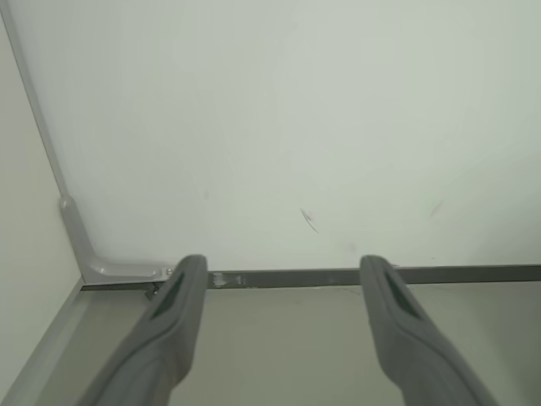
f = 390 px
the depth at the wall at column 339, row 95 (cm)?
71.6
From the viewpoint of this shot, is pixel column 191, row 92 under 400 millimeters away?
Nope
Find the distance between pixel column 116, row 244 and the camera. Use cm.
88.0
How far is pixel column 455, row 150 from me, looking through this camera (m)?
0.754
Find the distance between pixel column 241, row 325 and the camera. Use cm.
80.7
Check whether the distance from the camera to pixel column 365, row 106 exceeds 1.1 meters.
Nope
